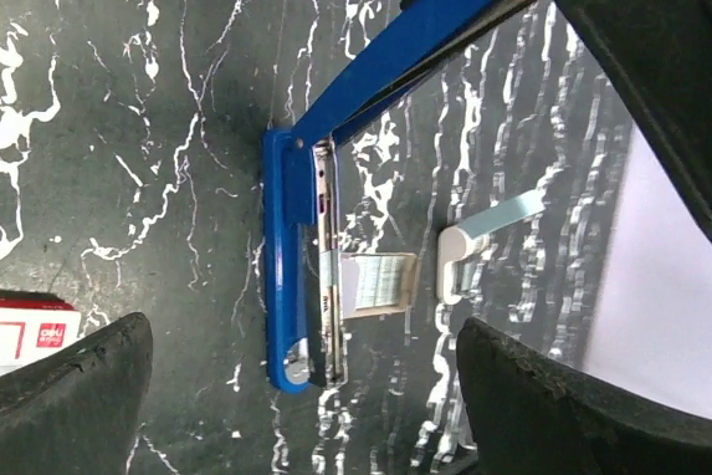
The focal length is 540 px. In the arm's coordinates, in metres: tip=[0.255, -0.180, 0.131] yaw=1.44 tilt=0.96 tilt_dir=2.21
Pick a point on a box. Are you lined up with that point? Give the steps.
Box: pixel (377, 275)
Where the gripper would land if it went straight down: (105, 250)
Gap right in the image: about 0.178 m
Gap up in the image: about -0.048 m
Image right, in the arm's axes = (cos(yaw), sin(yaw)) = (cos(1.44), sin(1.44)) = (0.130, 0.991)
Image up, in the arm's axes = (-sin(yaw), cos(yaw)) = (-0.991, 0.130)
Move = gap right * image right + gap up * image up = 0.178 * (0.130, 0.991) + (-0.048) * (-0.991, 0.130) = (0.071, 0.170) m
Target = tip + move = (0.255, -0.180) + (0.071, 0.170) = (0.326, -0.010) m
Distance to move = sqrt(0.071^2 + 0.170^2) = 0.184 m
Lined up (within 0.02 m)? 0.184 >= 0.02, so no
